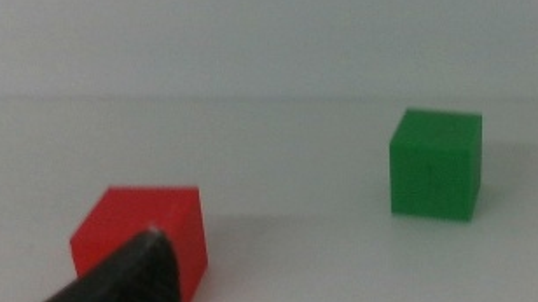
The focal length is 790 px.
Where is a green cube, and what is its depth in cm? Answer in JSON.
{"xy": [437, 163], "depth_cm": 47.6}
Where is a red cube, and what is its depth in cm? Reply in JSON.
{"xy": [149, 208], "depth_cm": 41.5}
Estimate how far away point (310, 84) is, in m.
0.659
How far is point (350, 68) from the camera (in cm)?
65.1
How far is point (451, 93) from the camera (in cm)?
65.5
